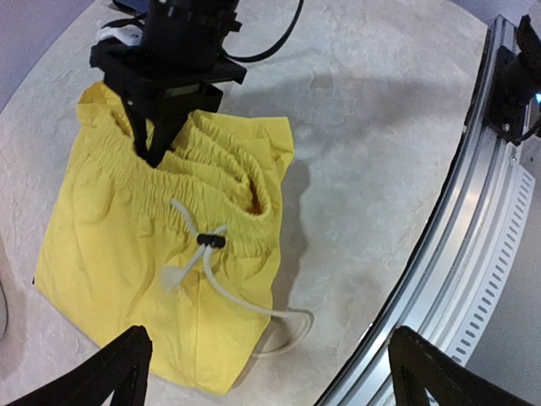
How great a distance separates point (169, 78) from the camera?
15.4 cm

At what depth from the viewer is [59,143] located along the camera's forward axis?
344 millimetres

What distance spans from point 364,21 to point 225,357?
46.5 centimetres

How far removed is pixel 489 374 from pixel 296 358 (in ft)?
0.823

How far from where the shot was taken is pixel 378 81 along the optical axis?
334 mm

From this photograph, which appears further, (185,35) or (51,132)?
(51,132)

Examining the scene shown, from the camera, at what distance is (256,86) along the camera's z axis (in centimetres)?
34.1

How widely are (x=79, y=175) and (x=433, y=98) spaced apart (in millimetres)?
440

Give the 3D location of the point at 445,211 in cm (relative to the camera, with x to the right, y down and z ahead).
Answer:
(20.5, 1.5, 29.0)

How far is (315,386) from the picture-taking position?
0.256 meters

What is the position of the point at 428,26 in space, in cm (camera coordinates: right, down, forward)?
(25.7, -27.6, 35.8)

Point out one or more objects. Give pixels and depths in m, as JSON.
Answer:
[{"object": "white drawstring", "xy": [221, 288], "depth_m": 0.211}, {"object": "metal rail", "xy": [473, 220], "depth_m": 0.284}]

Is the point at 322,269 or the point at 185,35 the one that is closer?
the point at 185,35

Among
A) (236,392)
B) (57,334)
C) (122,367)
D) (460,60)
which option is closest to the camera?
(122,367)

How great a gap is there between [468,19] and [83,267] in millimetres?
693

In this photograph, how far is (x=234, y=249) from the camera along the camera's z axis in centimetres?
20.1

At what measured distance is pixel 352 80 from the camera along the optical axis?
336mm

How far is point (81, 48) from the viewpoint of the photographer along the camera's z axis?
0.389m
